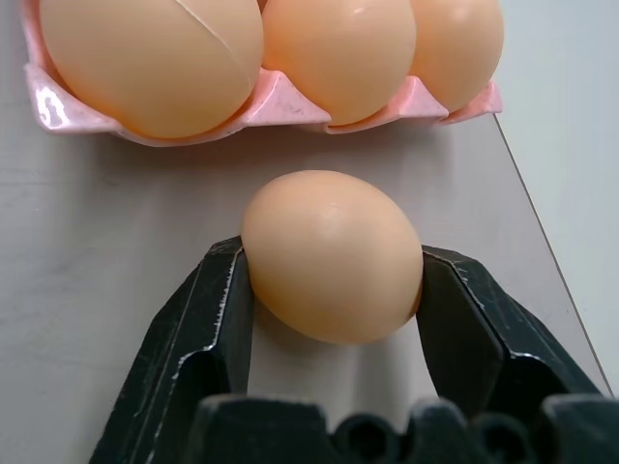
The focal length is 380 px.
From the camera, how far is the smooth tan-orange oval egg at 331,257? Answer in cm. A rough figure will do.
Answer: 8 cm
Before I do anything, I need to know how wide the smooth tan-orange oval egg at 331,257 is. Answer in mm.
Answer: 39 mm
